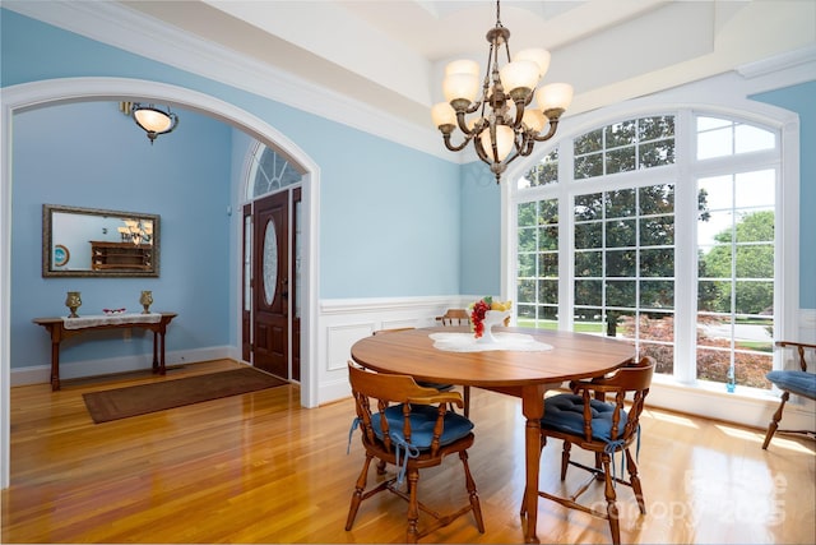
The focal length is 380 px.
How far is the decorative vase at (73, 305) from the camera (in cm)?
431.6
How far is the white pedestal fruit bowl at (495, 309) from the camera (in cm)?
234.8
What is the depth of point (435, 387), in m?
2.65
